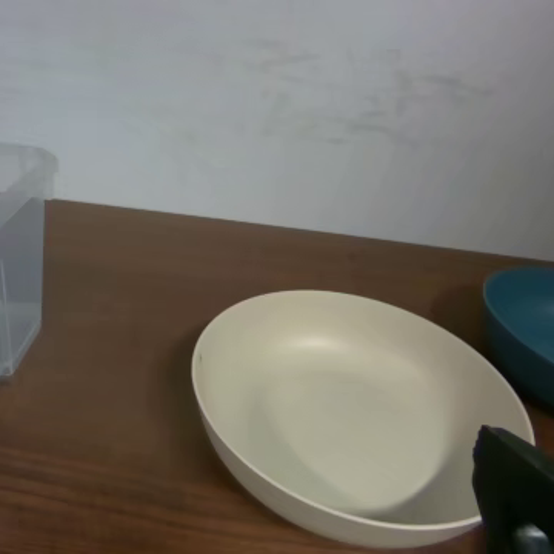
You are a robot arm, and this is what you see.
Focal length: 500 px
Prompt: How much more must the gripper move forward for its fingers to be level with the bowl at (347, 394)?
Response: 22.3 centimeters in the pointing direction.

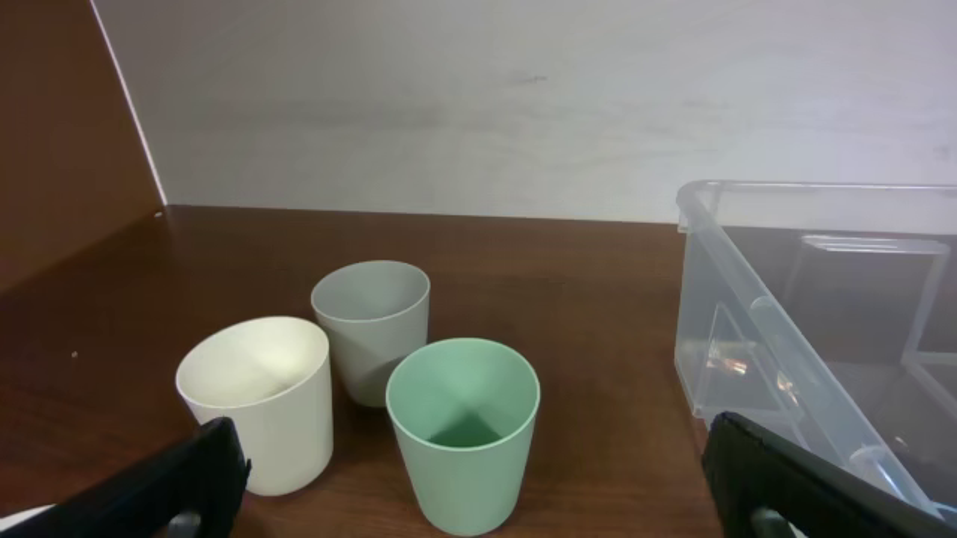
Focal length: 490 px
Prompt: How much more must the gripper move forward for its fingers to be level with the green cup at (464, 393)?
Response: 15.5 centimeters in the pointing direction.

